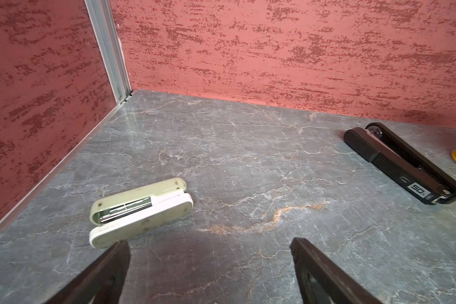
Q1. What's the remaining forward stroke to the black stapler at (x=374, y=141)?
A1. 207 mm ahead.

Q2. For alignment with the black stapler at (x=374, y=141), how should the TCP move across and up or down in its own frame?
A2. The gripper should go 281 mm right and 32 mm down.

